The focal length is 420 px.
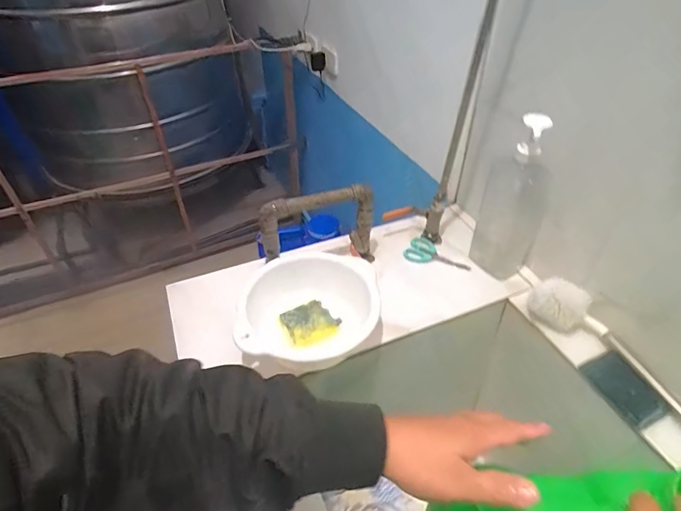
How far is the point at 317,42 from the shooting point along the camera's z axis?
1518 mm

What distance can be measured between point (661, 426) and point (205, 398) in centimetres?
58.7

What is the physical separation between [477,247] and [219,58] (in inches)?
48.46

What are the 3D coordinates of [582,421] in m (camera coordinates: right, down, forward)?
(0.346, 0.237, 0.597)

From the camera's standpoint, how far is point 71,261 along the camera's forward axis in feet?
6.273

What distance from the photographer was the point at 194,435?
0.298m

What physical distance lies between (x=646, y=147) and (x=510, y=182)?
188 millimetres

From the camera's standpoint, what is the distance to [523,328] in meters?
0.693

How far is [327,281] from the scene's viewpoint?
672mm

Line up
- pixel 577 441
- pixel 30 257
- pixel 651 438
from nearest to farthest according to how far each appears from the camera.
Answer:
1. pixel 651 438
2. pixel 577 441
3. pixel 30 257

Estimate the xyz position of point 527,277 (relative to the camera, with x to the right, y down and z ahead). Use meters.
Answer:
(0.347, 0.041, 0.777)

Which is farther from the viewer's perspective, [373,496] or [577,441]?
[373,496]

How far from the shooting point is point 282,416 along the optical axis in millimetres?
328

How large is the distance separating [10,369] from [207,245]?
1840mm

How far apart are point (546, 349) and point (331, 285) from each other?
356mm

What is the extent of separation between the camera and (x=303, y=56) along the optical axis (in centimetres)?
155.7

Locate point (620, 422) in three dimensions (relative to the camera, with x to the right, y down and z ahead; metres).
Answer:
(0.377, 0.225, 0.563)

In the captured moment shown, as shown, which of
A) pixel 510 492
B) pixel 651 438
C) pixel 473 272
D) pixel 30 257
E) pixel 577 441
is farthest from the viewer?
pixel 30 257

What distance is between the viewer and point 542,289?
65.4 centimetres

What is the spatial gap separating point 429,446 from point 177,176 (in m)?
1.680

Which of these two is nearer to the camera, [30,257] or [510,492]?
[510,492]

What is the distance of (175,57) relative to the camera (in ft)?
4.853

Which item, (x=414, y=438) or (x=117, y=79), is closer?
(x=414, y=438)
